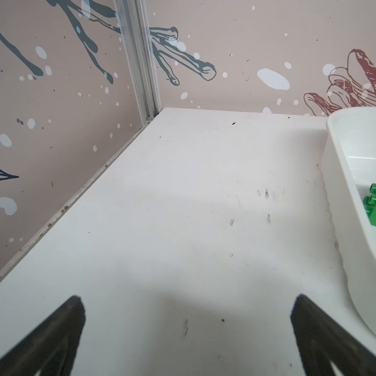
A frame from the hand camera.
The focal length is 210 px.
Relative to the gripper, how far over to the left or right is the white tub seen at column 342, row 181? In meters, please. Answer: 0.133 meters to the right, roughly.
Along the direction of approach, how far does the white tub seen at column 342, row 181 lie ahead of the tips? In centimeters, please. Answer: Approx. 9.6 centimeters.
